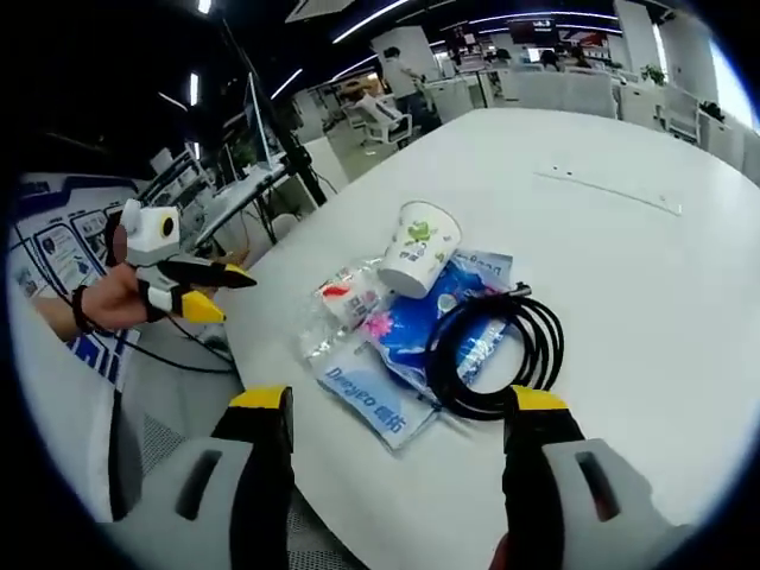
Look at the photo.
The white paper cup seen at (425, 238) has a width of 5.7 cm.
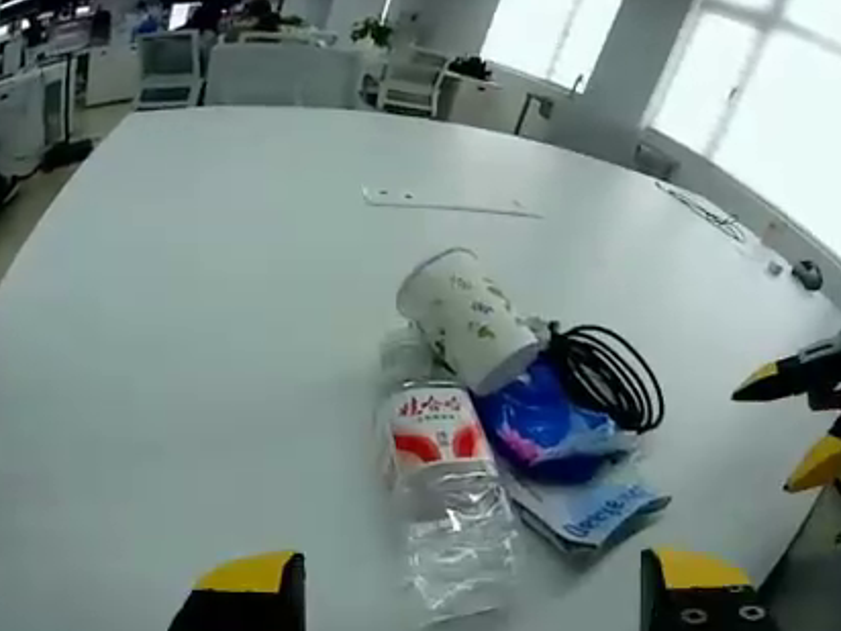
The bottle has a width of 5.3 cm.
